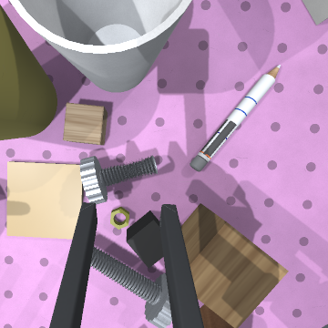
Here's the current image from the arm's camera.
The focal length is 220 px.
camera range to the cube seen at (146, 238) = 16.9cm.
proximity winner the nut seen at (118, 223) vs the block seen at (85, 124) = The block.
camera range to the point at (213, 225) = 16.1cm.
